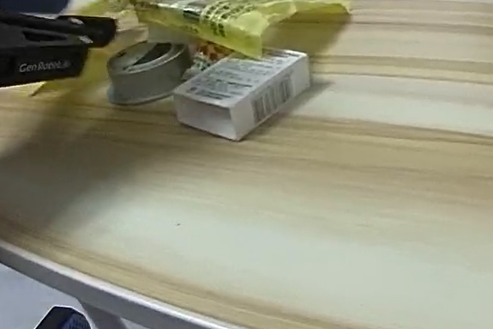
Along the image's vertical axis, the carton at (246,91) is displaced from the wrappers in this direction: down.
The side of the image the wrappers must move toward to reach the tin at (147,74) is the left.
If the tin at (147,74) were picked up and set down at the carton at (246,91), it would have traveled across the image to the right.
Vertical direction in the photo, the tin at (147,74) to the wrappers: up.
